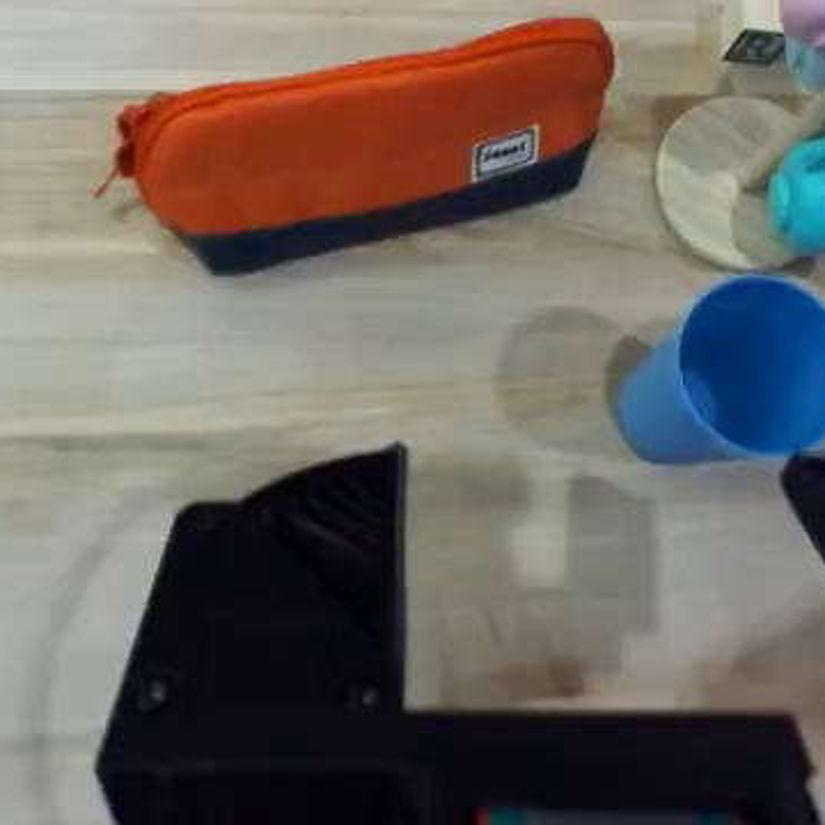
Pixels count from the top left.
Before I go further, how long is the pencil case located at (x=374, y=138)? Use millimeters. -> 234 mm
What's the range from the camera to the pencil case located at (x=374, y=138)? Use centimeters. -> 36.9 cm
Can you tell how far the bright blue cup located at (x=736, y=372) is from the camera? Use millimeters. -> 408 mm
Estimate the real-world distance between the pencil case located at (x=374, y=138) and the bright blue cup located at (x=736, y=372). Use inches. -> 8.1 in
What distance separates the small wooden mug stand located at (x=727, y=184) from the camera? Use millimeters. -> 458 mm
